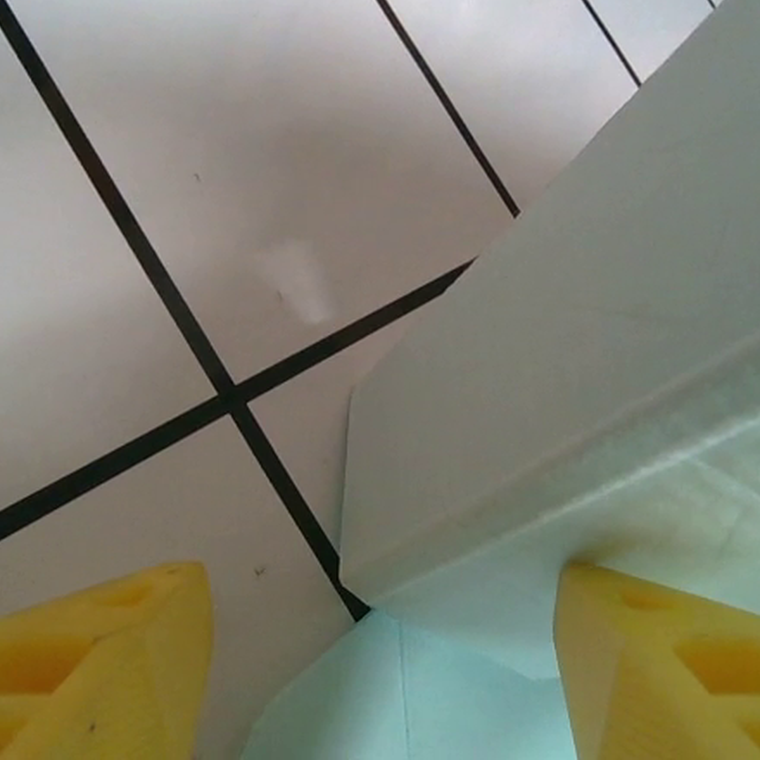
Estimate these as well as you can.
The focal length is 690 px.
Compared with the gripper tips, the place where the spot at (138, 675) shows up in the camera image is lower.
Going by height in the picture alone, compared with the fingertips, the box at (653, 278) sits higher.
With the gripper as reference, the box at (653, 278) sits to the right.
